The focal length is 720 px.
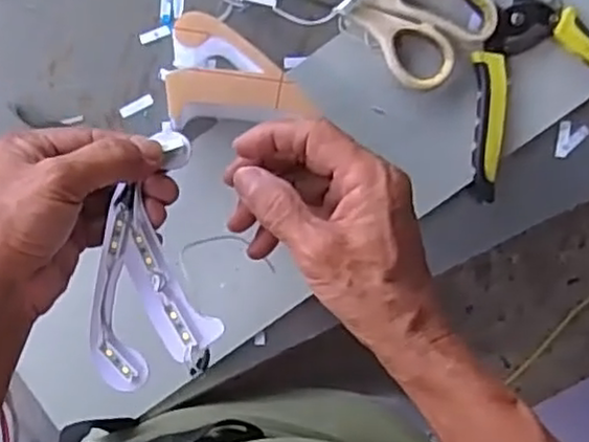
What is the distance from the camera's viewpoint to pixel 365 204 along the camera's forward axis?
37.2 centimetres

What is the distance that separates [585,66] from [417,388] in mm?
289

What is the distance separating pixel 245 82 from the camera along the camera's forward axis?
487 millimetres

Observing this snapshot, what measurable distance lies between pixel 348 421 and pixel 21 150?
29.3cm

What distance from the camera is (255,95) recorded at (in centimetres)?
48.7

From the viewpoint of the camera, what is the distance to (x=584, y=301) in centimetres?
134.3

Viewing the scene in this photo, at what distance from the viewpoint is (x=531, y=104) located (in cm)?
54.9

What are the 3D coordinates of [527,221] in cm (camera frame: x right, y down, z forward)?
(15.7, 0.2, 55.2)

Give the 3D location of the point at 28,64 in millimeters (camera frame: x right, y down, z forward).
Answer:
(-197, -117, 511)

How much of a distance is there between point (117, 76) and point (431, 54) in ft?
0.72

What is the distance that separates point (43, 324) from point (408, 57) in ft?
1.06

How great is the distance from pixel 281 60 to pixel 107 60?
0.13 meters

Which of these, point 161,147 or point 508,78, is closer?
point 161,147

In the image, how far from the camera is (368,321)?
14.69 inches

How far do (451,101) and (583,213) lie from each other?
2.947 ft

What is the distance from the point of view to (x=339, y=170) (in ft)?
1.25

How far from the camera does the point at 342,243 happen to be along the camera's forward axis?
14.52 inches

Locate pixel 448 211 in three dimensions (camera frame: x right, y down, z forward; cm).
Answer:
(10.5, -0.6, 55.3)

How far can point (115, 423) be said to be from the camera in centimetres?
48.4
